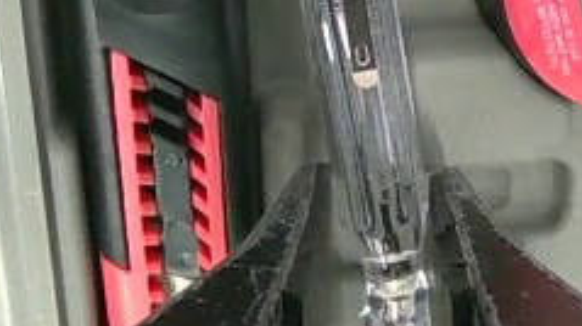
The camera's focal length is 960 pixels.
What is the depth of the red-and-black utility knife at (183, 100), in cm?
13.3
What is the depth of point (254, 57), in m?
0.147
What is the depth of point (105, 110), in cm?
13.5
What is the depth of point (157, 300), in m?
0.148
